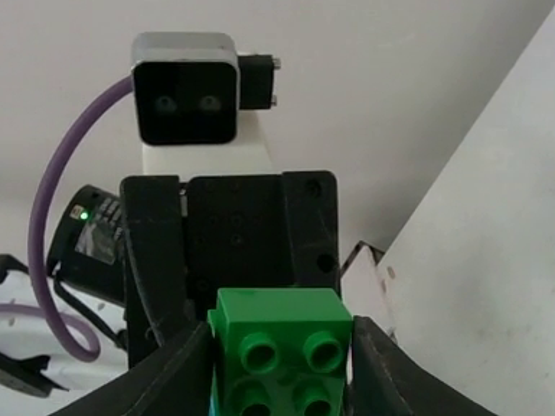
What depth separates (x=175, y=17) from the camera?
26.17 inches

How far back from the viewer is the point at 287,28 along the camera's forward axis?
668mm

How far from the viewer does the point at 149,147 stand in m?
0.253

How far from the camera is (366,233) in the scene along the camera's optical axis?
2.548 feet

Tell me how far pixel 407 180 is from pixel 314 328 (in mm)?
633

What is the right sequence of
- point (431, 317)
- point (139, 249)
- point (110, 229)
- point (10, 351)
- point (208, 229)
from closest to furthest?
point (139, 249) → point (208, 229) → point (110, 229) → point (10, 351) → point (431, 317)

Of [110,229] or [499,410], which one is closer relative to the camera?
[110,229]

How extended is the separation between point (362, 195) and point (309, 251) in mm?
546

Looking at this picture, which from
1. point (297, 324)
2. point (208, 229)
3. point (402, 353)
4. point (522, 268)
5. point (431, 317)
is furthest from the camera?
point (431, 317)

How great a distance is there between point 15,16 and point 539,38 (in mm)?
570

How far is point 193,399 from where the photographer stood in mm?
112

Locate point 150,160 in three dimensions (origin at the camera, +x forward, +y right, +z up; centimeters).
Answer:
(24.9, -5.4, 2.0)

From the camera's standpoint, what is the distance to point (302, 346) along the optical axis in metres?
0.135

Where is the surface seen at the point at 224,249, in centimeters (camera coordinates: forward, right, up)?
(23.3, -2.2, -1.7)

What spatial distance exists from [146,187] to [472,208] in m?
0.410

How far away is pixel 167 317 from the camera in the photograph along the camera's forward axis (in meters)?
0.193

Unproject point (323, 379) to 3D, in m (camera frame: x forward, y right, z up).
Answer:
(0.139, 0.011, -0.043)

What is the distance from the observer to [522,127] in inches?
21.19

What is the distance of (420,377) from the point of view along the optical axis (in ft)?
0.317

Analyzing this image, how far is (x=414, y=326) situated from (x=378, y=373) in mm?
477

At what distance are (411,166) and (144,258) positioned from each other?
578 mm

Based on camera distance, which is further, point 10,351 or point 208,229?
point 10,351

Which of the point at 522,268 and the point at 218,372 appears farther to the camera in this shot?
the point at 522,268
